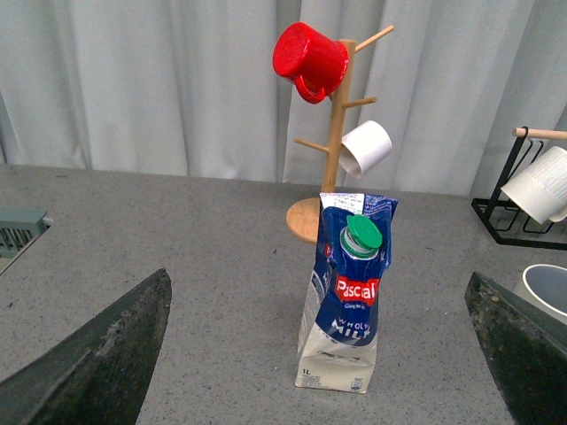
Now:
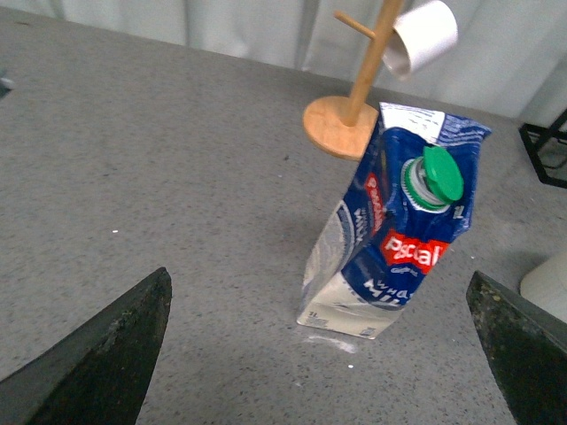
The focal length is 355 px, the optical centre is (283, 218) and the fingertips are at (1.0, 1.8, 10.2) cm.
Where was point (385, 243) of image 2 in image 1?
[336, 286]
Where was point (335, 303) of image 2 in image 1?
[318, 352]
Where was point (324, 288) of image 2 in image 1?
[307, 340]
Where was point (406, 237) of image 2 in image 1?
[349, 279]
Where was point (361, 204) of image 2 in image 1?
[325, 269]
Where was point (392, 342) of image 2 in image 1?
[383, 394]
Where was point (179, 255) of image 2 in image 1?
[189, 339]
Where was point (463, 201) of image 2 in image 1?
[383, 248]
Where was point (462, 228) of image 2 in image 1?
[385, 266]
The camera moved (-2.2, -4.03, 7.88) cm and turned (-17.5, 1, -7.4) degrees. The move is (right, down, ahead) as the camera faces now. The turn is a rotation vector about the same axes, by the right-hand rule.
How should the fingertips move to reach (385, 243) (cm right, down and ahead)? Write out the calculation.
Same point in image 1: (336, 286)
Lens distortion: small
With the camera's turn undone = (336, 286) rotated by (17.5, -1, 7.4) degrees = (327, 183)
Parallax in y = 183 − 243 = -60 px
Pixels from centre = 183 − 218 = -35 px
Depth = (focal length × move down − pixels from centre × move ahead) ÷ parallax = (355 × (-4.03) − (-35) × 7.88) ÷ (-60) = (-1430.65 − (-275.8)) ÷ (-60) = -1154.85 ÷ (-60) = 19.2 cm
Right of the camera = (x − centre x) × depth ÷ focal length = (385 − 283) × 19.2 ÷ 355 = 5.5 cm
Down from the camera = (y − centre y) × depth ÷ focal length = (243 − 218) × 19.2 ÷ 355 = 1.4 cm
From the fingertips = (right, down, depth) − fingertips = (5.5, 1.4, 19.2) − (1.0, 1.8, 10.2) = (4.5, -0.4, 9.0) cm
Between the fingers? no
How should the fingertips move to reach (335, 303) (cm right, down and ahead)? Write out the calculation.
Same point in image 1: (318, 352)
Lens distortion: small
With the camera's turn undone = (318, 352) rotated by (17.5, -1, 7.4) degrees = (300, 241)
Parallax in y = 241 − 303 = -62 px
Pixels from centre = 241 − 218 = 23 px
Depth = (focal length × move down − pixels from centre × move ahead) ÷ parallax = (355 × (-4.03) − 23 × 7.88) ÷ (-62) = (-1430.65 − 181.24) ÷ (-62) = -1611.89 ÷ (-62) = 26.0 cm
Right of the camera = (x − centre x) × depth ÷ focal length = (335 − 283) × 26.0 ÷ 355 = 3.8 cm
Down from the camera = (y − centre y) × depth ÷ focal length = (303 − 218) × 26.0 ÷ 355 = 6.2 cm
From the fingertips = (right, down, depth) − fingertips = (3.8, 6.2, 26.0) − (1.0, 1.8, 10.2) = (2.8, 4.4, 15.8) cm
Between the fingers? no
